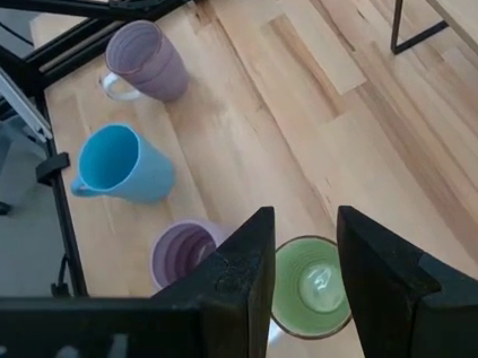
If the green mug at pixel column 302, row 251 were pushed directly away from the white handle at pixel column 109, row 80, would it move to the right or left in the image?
right
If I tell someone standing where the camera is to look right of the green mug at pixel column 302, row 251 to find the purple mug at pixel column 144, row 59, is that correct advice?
no
